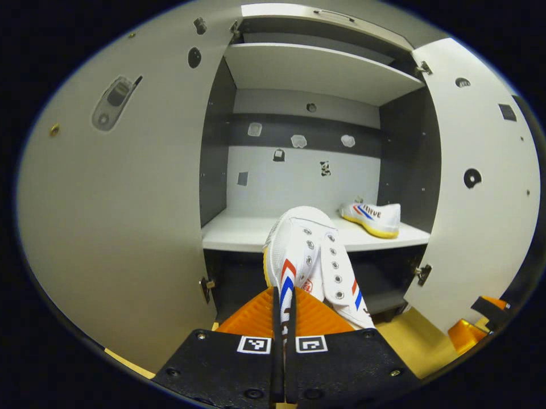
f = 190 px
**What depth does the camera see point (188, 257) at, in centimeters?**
approx. 21.8 centimeters

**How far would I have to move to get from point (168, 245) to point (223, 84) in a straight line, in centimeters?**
approx. 38.3 centimeters

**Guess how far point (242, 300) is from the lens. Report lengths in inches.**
approx. 13.8 inches

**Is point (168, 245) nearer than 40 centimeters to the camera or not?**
yes

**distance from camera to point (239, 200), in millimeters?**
approx. 519 millimeters

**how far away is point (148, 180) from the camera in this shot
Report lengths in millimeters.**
approx. 135 millimeters

